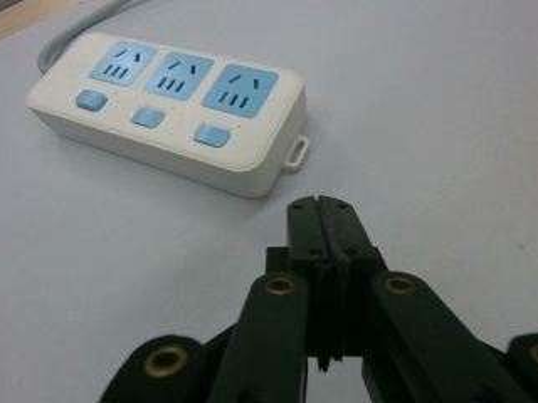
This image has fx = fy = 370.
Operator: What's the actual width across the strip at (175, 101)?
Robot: 7.4 cm.
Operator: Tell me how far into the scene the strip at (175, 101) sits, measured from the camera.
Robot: 20.3 cm.
